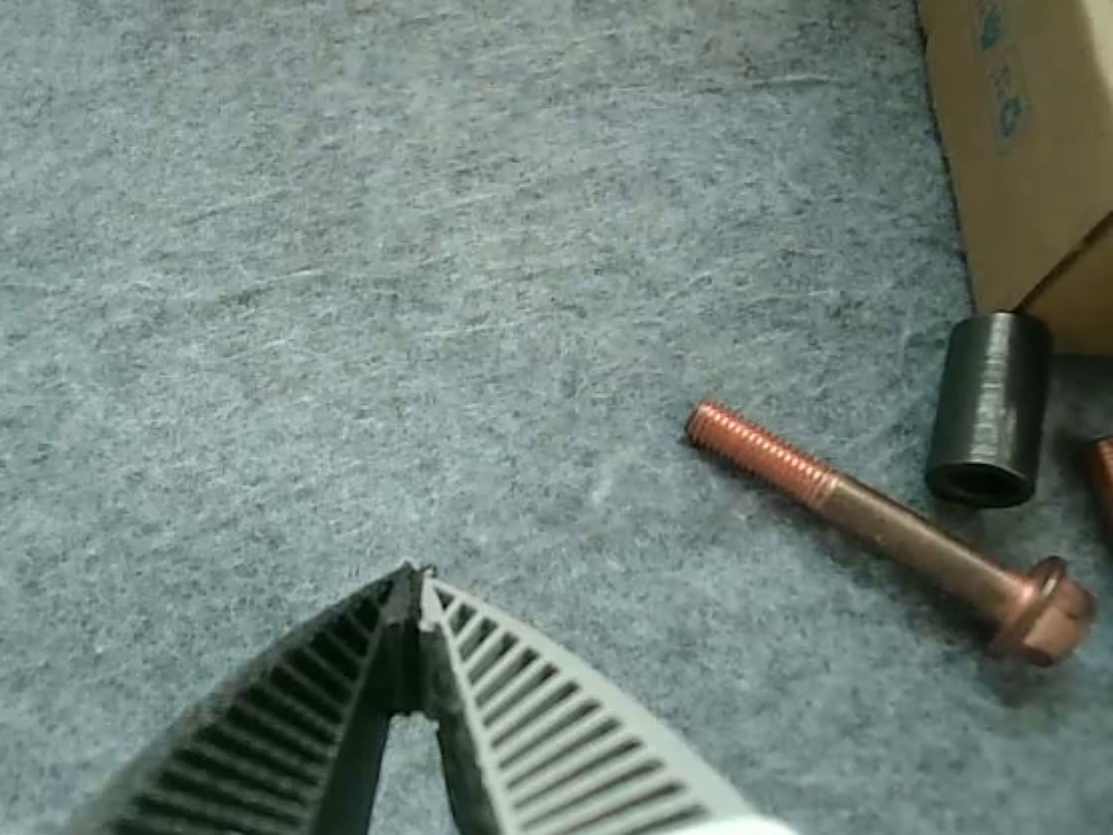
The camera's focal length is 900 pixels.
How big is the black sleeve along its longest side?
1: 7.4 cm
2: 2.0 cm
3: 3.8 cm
3
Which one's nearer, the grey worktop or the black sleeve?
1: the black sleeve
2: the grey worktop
1
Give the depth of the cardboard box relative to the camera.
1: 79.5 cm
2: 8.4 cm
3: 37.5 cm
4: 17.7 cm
4
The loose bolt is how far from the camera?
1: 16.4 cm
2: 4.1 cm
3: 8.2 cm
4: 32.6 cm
1
